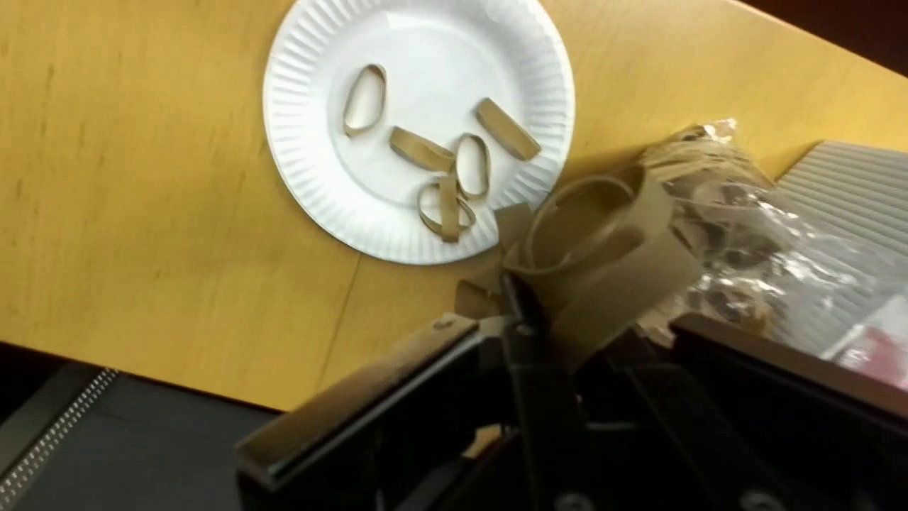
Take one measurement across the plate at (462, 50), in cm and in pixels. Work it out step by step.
Physical size ≈ 22.3 cm
Opposite edges: (267, 132), (572, 132)
Apparent size = 572 - 267 = 305 px
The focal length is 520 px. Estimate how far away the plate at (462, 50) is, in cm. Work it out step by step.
Depth = focal length × physical size / apparent size = 520 × 22.3 / 305 = 38.0 cm
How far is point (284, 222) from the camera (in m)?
0.417
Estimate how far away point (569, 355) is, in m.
0.121
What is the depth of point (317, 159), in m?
0.392
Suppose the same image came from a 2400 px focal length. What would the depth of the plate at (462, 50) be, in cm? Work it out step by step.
Depth = focal length × physical size / apparent size = 2400 × 22.3 / 305 = 175.5 cm
